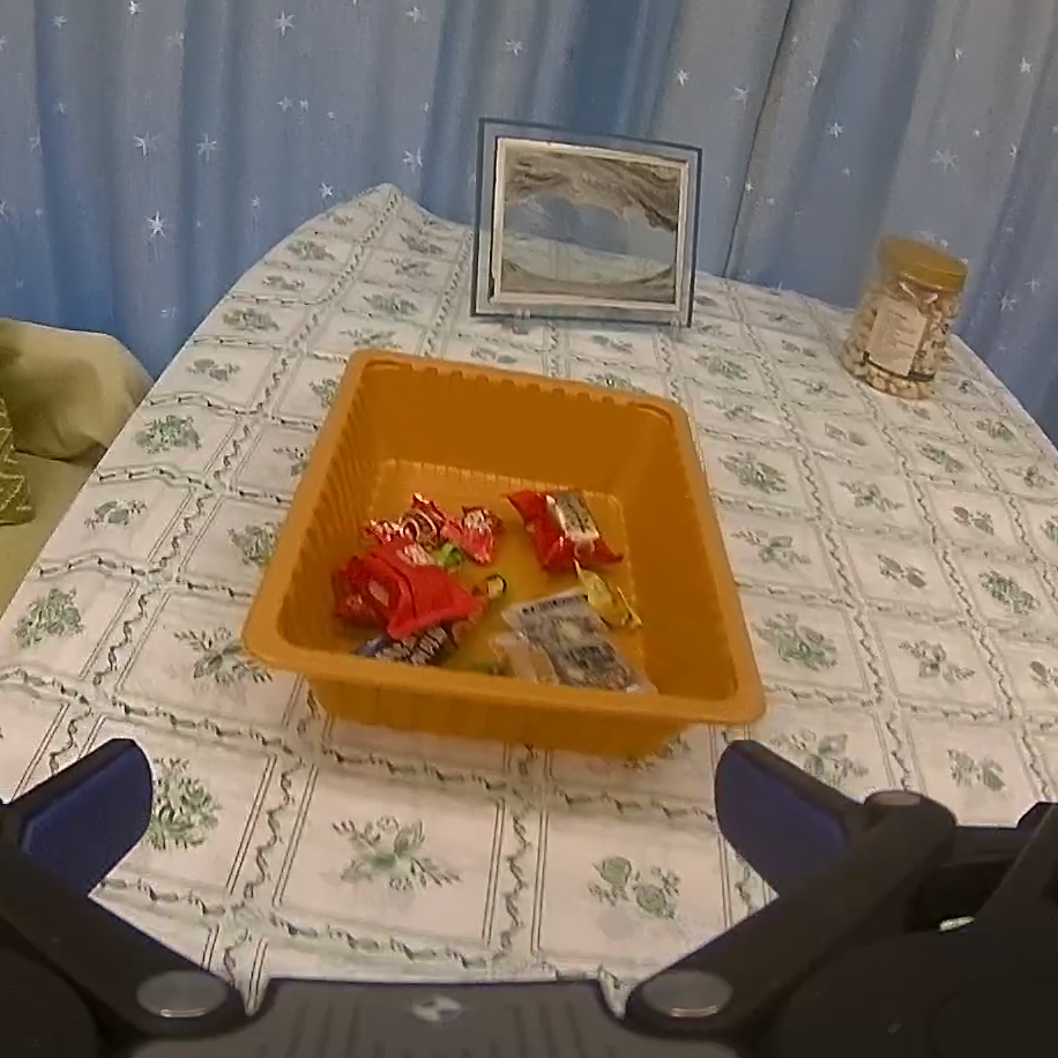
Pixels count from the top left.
If I flick the gold lid sideways toward whichever left-or-right border of the image is farthest, does it go left or right?
left
If the left half of the photo were blacked out, could you still see the gold lid?
yes
